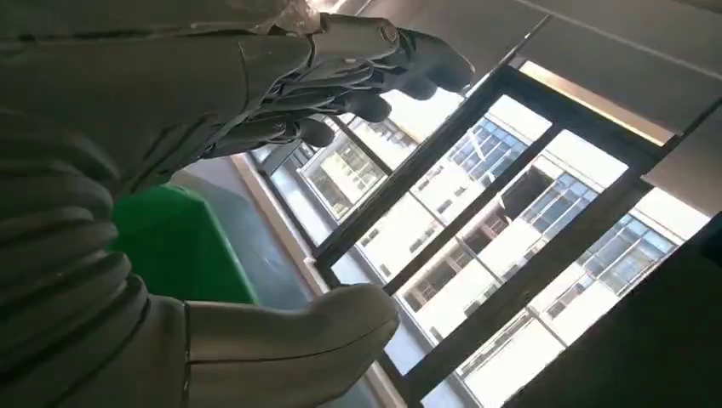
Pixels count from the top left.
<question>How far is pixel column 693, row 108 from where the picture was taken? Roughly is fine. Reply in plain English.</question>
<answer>Its depth is about 6 feet.</answer>
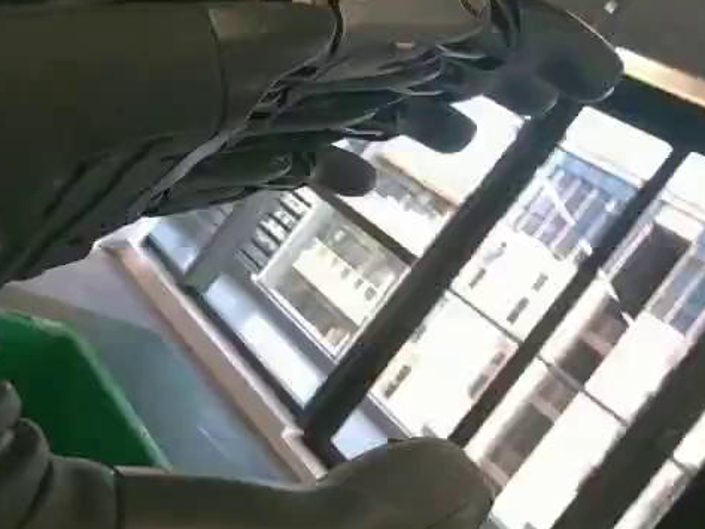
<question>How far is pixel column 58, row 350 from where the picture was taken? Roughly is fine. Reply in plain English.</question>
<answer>Its depth is about 2 feet.</answer>
